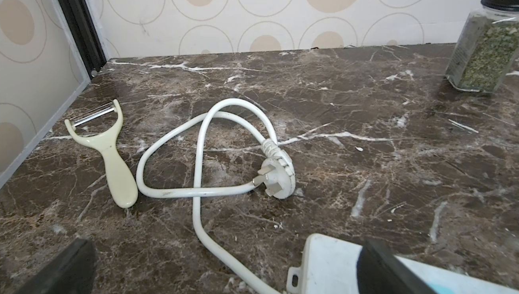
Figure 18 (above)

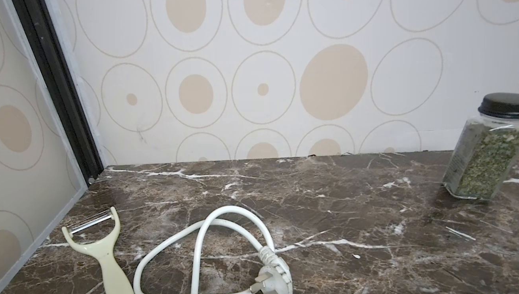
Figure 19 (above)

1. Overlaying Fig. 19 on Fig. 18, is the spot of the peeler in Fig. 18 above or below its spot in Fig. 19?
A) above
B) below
A
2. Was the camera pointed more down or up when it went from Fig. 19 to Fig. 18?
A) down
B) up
A
